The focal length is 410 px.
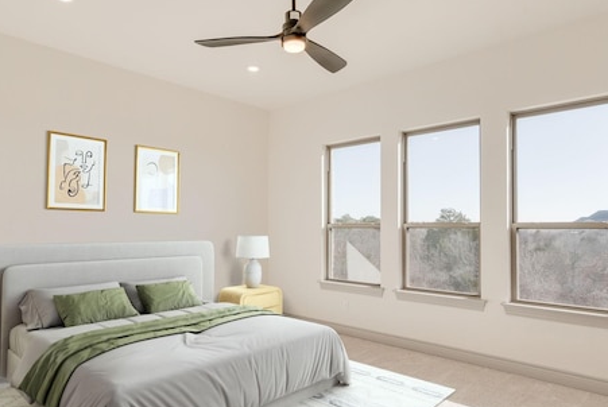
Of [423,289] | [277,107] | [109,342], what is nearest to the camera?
[109,342]

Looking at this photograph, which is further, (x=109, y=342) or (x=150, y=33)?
(x=150, y=33)

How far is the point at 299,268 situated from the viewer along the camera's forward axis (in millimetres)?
5622

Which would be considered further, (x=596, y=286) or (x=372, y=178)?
(x=372, y=178)

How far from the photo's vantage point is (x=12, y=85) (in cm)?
376

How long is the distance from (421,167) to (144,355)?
3.38 m

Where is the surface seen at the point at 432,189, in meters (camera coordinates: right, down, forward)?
(1.40, -0.15, 4.52)

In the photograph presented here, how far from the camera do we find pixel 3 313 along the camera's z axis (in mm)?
3451

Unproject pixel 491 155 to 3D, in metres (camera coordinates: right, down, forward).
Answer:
(1.80, -0.46, 3.97)

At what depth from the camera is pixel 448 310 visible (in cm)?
419

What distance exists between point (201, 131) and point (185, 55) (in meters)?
1.19

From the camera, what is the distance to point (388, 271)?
4.69m

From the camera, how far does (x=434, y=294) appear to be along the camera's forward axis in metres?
4.31

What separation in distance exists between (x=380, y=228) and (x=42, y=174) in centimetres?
352

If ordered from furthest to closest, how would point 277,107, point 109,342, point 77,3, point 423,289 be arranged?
point 277,107, point 423,289, point 77,3, point 109,342

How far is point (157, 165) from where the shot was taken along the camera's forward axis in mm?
4765

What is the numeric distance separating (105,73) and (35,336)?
2.70 m

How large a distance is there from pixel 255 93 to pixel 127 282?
2766 mm

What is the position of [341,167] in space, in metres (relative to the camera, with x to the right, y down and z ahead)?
(0.49, -0.46, 5.38)

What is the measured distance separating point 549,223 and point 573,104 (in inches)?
41.2

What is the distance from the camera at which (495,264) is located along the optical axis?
3904mm

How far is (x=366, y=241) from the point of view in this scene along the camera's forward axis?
506 centimetres
